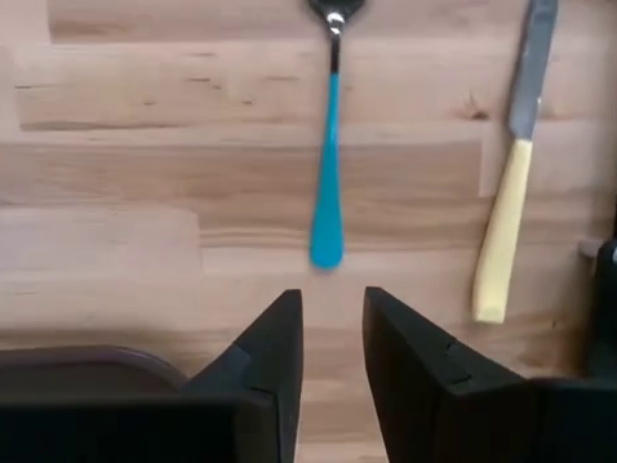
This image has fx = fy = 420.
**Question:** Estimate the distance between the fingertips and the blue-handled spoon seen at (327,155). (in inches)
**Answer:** 6.0

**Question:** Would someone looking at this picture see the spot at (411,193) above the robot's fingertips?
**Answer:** yes

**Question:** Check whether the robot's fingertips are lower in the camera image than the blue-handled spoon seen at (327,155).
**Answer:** yes

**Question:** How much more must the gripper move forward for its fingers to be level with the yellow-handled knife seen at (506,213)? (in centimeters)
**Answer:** 14.3

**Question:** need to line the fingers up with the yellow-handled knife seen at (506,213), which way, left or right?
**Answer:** right

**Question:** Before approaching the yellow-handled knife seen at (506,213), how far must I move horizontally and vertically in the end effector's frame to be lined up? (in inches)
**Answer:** right: 4.6, then down: 0.8

